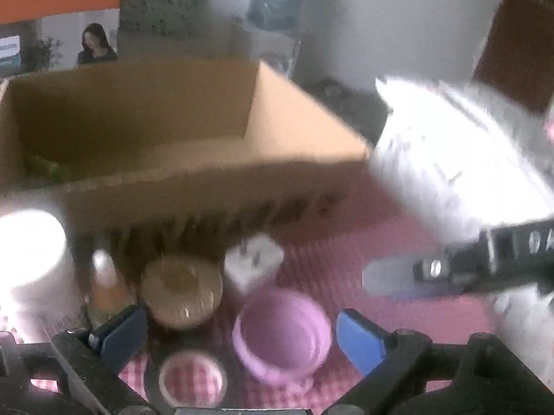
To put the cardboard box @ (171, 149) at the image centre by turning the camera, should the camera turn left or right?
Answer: left
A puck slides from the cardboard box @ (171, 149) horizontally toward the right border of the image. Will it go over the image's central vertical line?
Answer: yes
